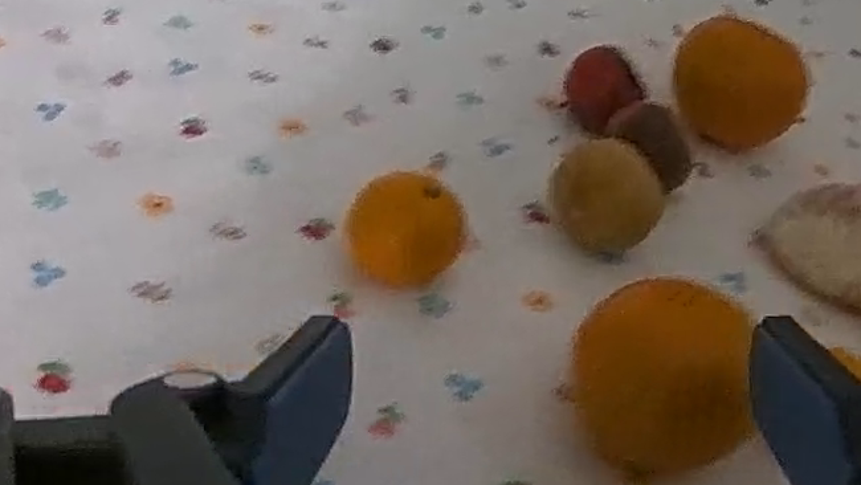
> Give me the range from the camera to the red fruit located at (600, 81). Give it in inches. Format: JSON
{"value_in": 11.0}
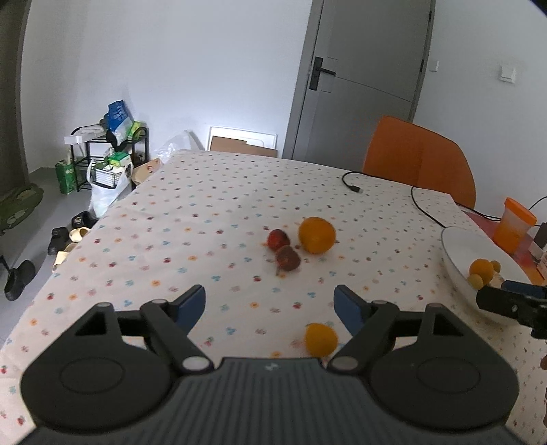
> Give me the range from the camera to the larger orange fruit located at (316, 232). Give it in inches. Format: JSON
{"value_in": 10.6}
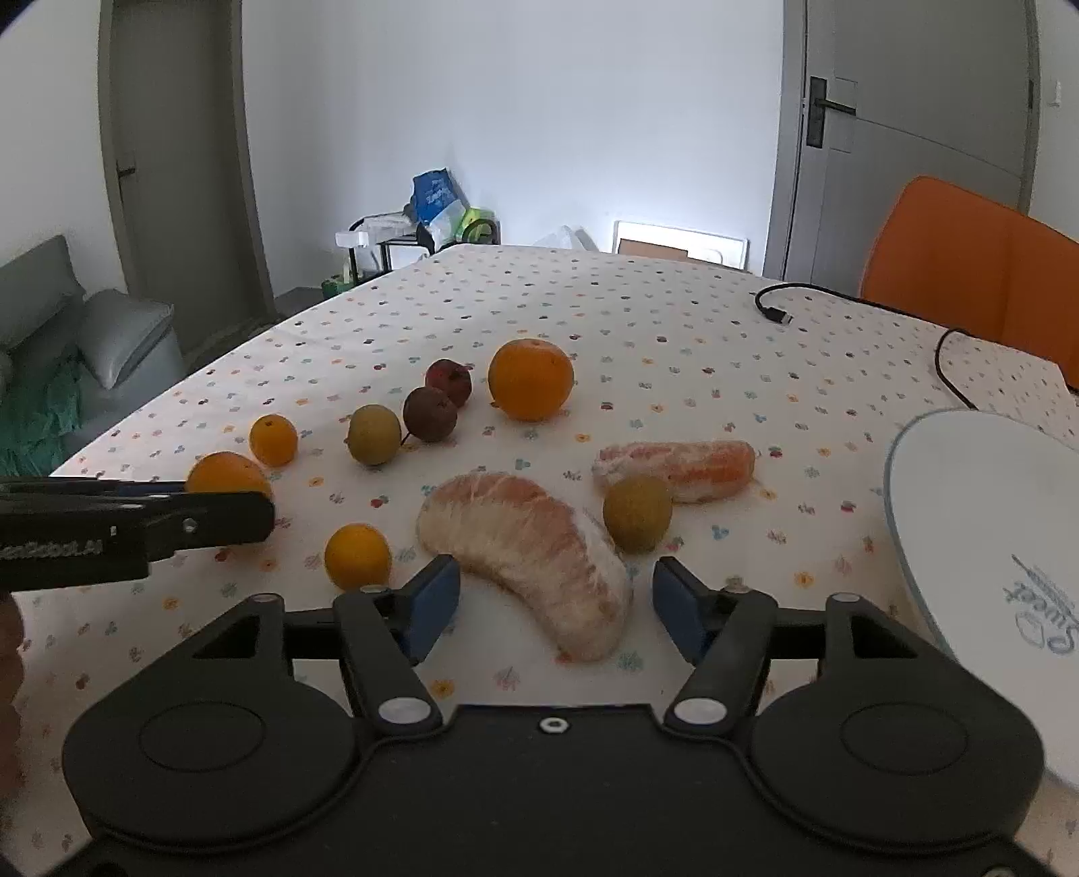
> Give me the range from the camera to the white plate located at (979, 491). Give it in inches. Format: JSON
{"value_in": 6.9}
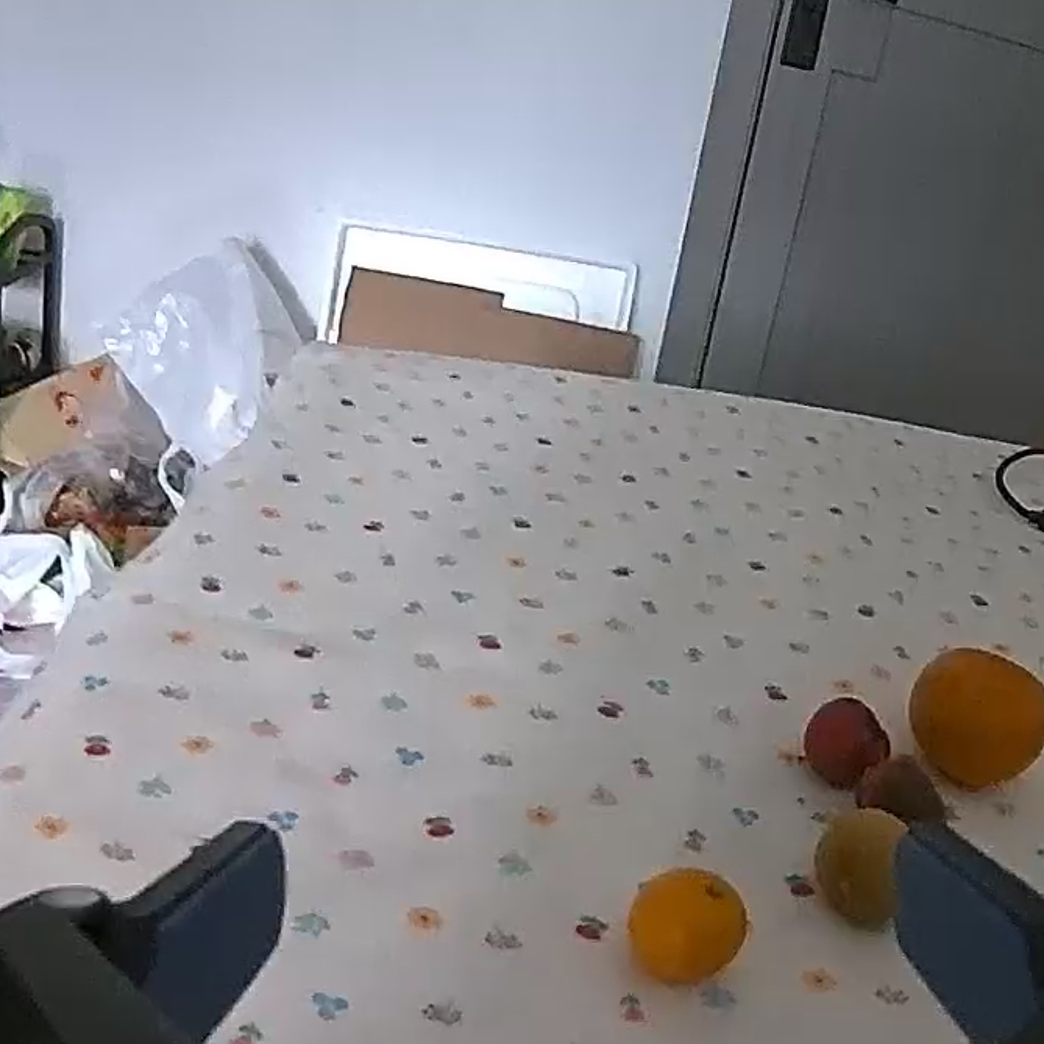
> Give me the range from the camera to the dark fruit located at (898, 787). Give it in inches. Format: JSON
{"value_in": 11.3}
